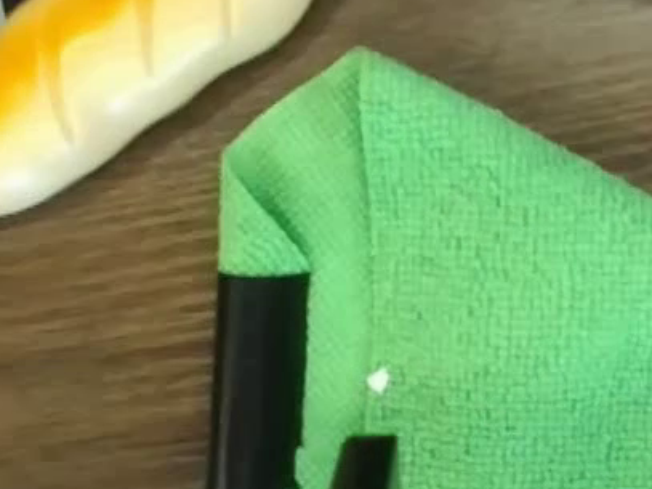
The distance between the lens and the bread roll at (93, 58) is 25 centimeters.
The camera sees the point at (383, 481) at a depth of 14 centimeters.
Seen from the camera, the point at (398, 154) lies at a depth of 24 centimeters.
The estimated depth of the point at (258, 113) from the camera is 26 centimeters.
